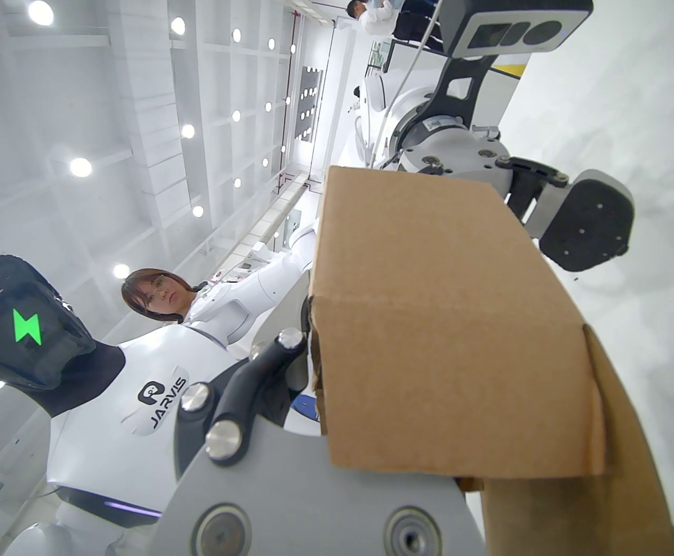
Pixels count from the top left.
I want the one farther from the camera, point <207, 41> or point <159, 33>.
point <207, 41>
Estimate how far from the lens point <76, 112> is. Use m.
2.73 metres
Which one is closer to the lens, point <334, 37> or point <118, 407>, in this image?
point <118, 407>
I'm checking: point <295, 387> further than 0.04 metres from the camera?
yes
What depth does the camera see point <252, 141> at, in m?
5.74 metres
Determine the distance from point <118, 407> to point <76, 112>. Use m.
4.15 metres
